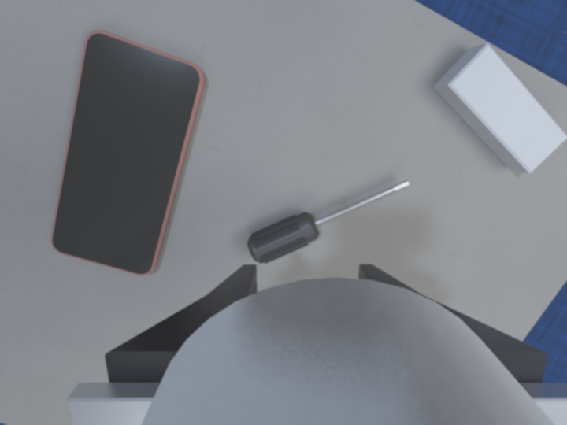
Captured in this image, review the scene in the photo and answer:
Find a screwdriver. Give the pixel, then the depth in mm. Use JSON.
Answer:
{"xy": [300, 230], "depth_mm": 223}

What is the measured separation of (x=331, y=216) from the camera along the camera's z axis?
0.229 metres

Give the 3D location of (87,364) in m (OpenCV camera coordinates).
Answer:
(-0.151, 0.117, 0.268)

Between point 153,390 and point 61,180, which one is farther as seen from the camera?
point 61,180

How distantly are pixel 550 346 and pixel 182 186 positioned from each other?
316 millimetres

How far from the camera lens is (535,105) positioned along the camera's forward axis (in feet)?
0.678

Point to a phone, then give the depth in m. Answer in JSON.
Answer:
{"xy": [124, 153], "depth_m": 0.217}

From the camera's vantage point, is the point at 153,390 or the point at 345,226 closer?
the point at 153,390

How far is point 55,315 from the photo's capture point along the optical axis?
255 mm

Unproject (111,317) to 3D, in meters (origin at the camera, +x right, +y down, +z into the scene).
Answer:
(-0.128, 0.078, 0.258)

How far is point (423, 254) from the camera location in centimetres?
25.4

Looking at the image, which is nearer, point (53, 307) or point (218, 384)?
point (218, 384)

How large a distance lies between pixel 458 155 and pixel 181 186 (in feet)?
0.617

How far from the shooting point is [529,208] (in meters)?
0.248

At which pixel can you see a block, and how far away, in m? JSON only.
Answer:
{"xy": [500, 109], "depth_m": 0.207}

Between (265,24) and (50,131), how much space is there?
0.495ft

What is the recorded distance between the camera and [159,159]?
219mm

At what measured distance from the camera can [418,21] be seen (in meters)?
0.211

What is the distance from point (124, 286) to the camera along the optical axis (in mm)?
251

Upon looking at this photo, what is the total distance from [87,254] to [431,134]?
9.60 inches
